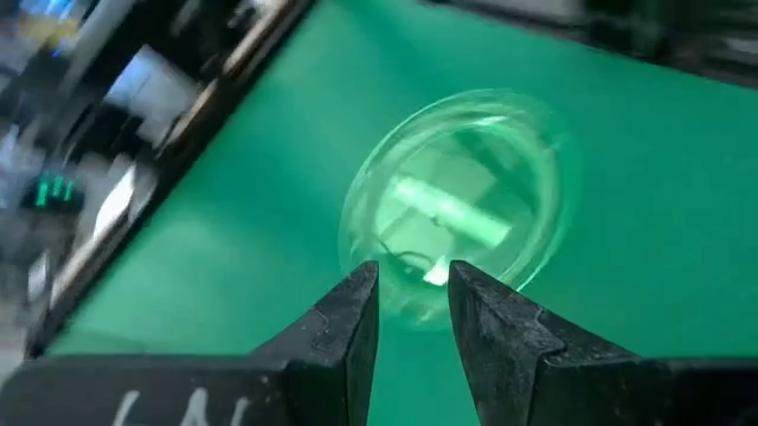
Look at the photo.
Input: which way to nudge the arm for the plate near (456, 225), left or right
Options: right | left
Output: right
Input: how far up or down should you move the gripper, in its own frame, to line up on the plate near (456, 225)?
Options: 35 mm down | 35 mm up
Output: 35 mm down
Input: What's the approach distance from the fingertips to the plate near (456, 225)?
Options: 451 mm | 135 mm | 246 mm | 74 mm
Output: 135 mm
